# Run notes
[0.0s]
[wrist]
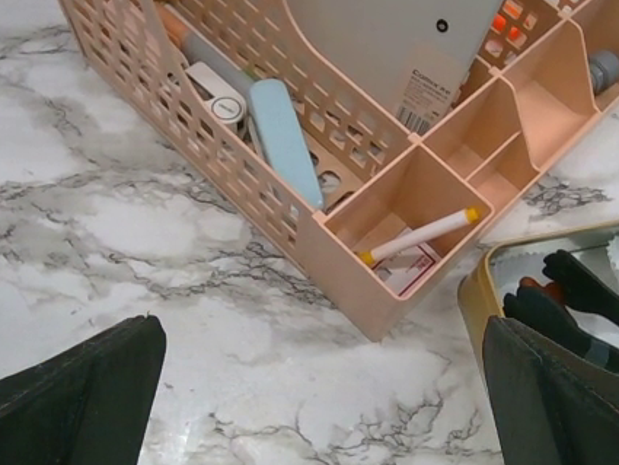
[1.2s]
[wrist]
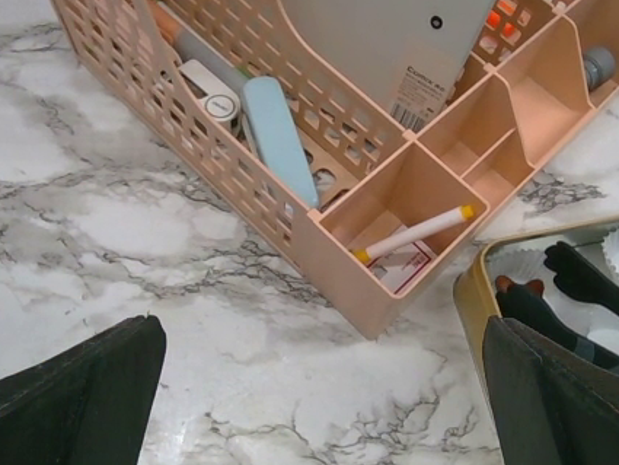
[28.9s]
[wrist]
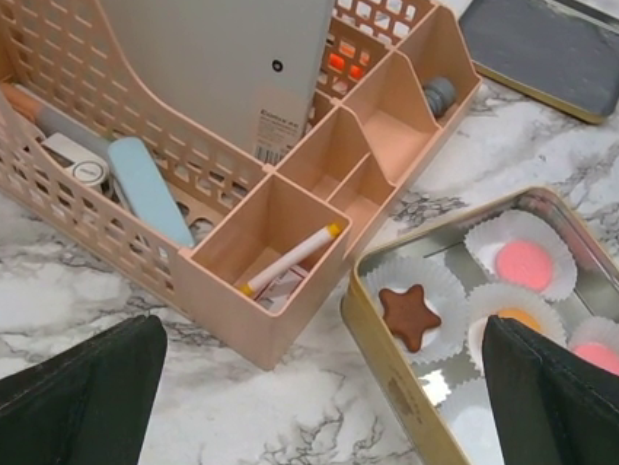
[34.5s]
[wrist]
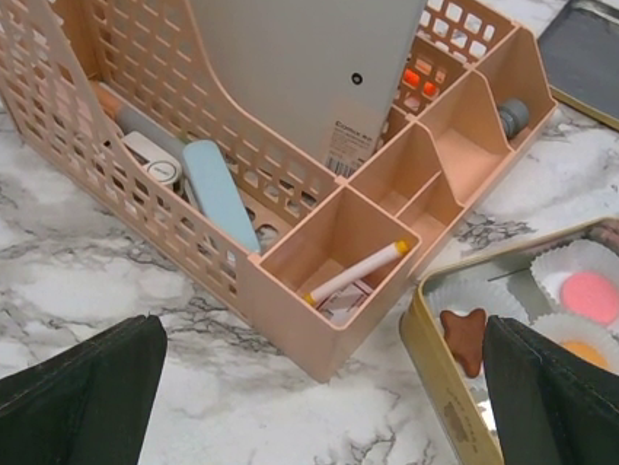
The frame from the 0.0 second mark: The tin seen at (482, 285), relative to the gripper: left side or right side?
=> right
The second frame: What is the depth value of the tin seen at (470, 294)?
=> about 37.0 centimeters
